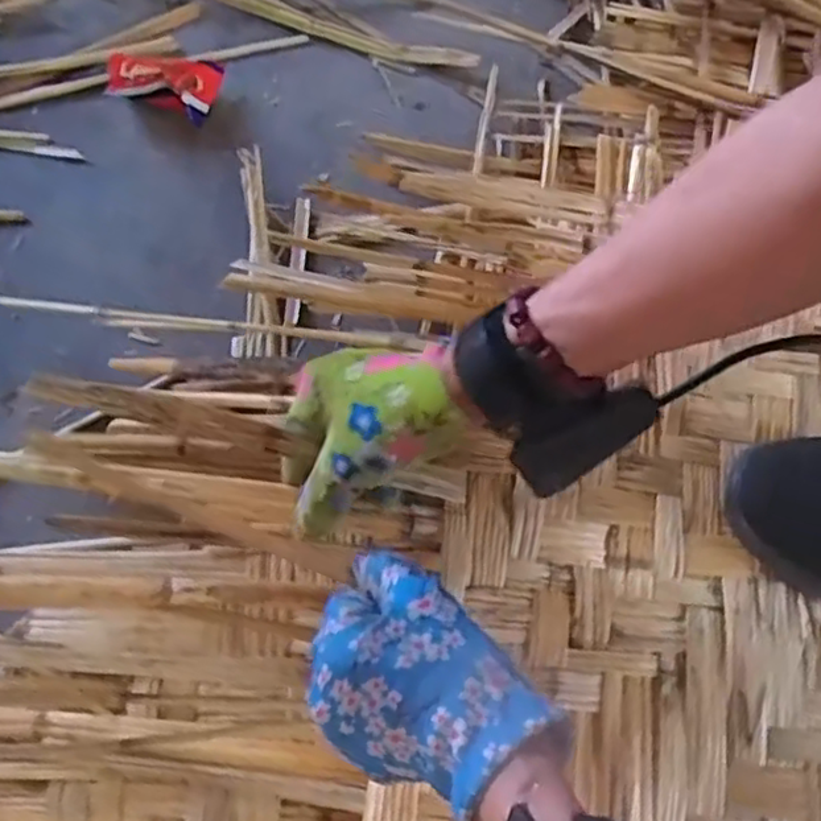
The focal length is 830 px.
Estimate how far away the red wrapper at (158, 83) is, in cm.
55.1
